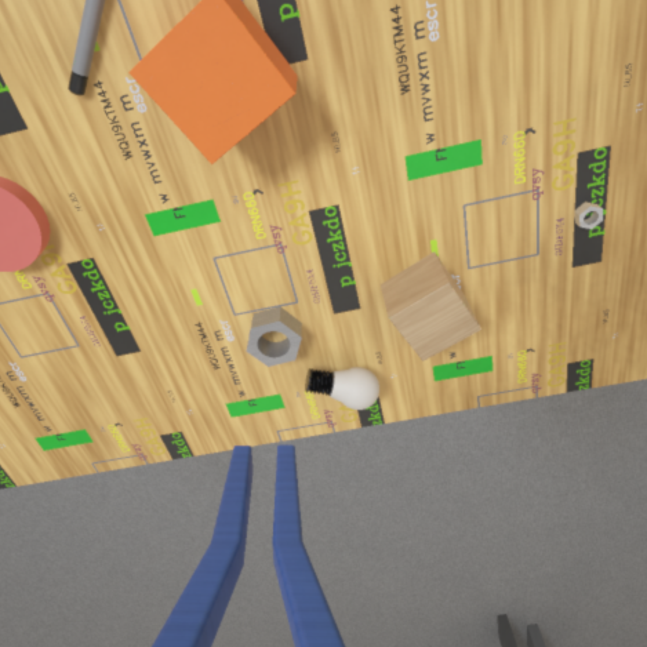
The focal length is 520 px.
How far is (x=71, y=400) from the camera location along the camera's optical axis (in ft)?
1.22

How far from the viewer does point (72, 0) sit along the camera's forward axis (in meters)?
0.23

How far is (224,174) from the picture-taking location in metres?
0.28

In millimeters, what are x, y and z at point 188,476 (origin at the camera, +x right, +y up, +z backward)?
(-380, -428, -1460)

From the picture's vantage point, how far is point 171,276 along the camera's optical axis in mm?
316

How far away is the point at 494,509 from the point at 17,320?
5.058 feet

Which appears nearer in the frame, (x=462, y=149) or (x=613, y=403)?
(x=462, y=149)

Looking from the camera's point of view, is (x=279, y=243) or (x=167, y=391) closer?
(x=279, y=243)

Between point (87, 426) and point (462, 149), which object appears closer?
point (462, 149)

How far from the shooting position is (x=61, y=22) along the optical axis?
0.24m

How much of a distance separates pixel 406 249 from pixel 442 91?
0.09 metres

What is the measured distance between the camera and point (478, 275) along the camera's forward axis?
12.71 inches

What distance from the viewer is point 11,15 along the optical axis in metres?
0.23

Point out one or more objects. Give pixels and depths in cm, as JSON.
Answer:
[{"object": "bulb", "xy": [345, 386], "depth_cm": 34.1}, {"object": "cube", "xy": [217, 73], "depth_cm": 20.8}, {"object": "block", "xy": [428, 306], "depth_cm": 28.8}, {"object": "nut", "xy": [271, 348], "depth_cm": 34.1}, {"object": "pen", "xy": [94, 2], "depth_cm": 22.6}]

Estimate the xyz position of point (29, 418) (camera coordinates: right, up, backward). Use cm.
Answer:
(-21.7, -7.0, -38.0)

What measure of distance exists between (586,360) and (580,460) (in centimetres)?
127.2

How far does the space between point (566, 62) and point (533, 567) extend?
6.115 ft

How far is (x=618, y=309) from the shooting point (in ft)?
1.12
